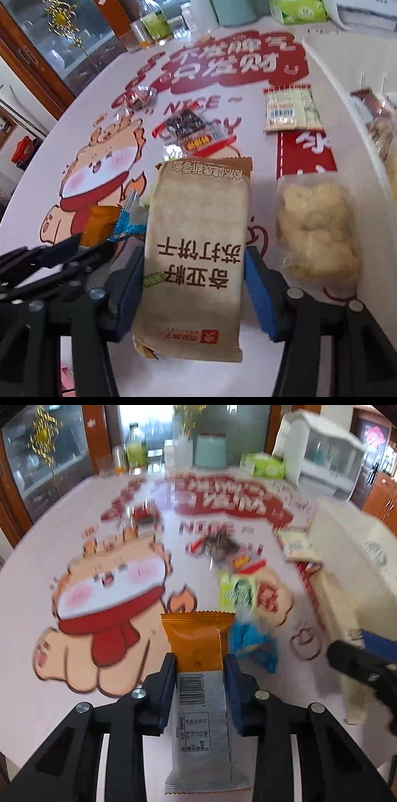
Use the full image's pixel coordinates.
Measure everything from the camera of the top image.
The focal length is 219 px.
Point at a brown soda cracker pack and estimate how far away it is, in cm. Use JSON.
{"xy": [197, 251], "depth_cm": 11.2}
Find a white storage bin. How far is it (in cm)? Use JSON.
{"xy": [368, 149], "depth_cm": 8.9}
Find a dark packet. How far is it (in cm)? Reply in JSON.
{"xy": [187, 127], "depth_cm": 25.9}
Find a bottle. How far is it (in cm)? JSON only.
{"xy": [153, 20], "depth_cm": 51.5}
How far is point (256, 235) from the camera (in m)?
0.180
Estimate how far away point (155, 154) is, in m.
0.283
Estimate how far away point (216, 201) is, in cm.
12.5
